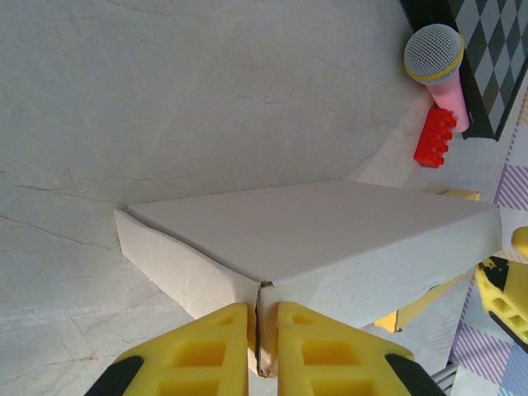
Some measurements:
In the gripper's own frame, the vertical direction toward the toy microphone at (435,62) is up.
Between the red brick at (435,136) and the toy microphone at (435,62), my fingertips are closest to the toy microphone.
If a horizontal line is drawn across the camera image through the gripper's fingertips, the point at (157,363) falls below it.
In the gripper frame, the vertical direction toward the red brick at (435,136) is down.
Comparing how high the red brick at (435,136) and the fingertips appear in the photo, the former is higher.
